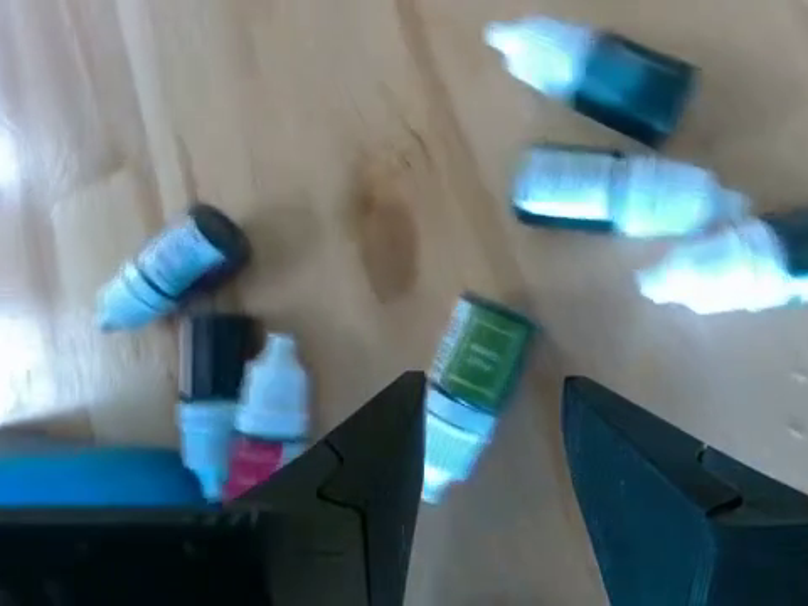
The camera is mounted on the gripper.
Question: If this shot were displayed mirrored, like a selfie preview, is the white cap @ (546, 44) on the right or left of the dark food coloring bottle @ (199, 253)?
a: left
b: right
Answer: a

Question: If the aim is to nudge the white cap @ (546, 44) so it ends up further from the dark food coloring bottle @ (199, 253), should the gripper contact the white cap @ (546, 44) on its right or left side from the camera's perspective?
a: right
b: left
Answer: b

